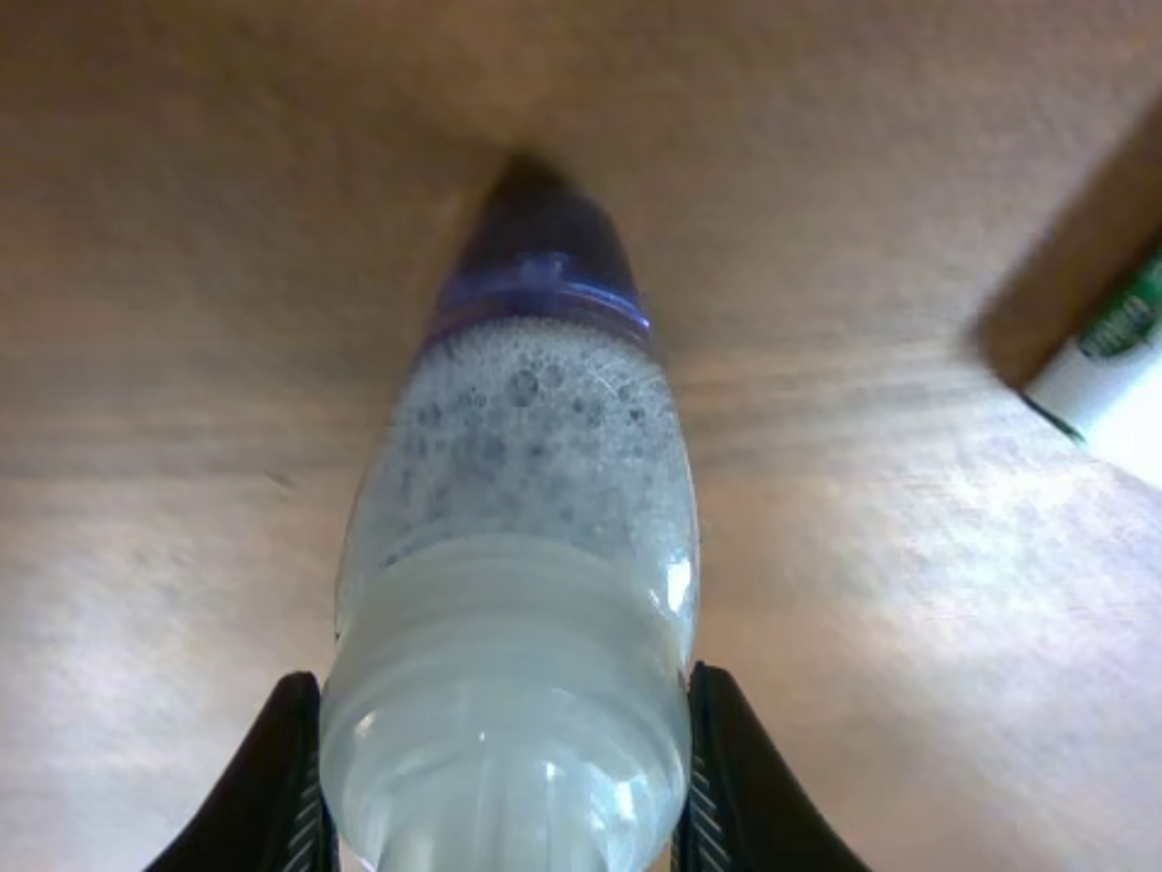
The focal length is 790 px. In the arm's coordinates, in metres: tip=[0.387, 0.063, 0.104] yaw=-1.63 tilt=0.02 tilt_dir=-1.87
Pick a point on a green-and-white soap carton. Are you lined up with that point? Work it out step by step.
Green-and-white soap carton: pixel (1160, 388)
Where the gripper would land: (506, 373)
Error right in the picture ≈ 0.146 m
Error up in the picture ≈ 0.007 m
Picture right, in the arm's axes = (cos(yaw), sin(yaw)) = (cos(-1.63), sin(-1.63)) = (-0.059, -0.998)
Picture up, in the arm's axes = (-sin(yaw), cos(yaw)) = (0.998, -0.059)
Move = error right × picture right + error up × picture up = 0.146 × (-0.059, -0.998) + 0.007 × (0.998, -0.059) = (-0.002, -0.146) m
Target = tip + move = (0.387, 0.063) + (-0.002, -0.146) = (0.385, -0.083) m
Length of the move = √((-0.002)² + (-0.146)²) = 0.146 m
Lined up (within 0.02 m)? 0.146 ≥ 0.02, so no
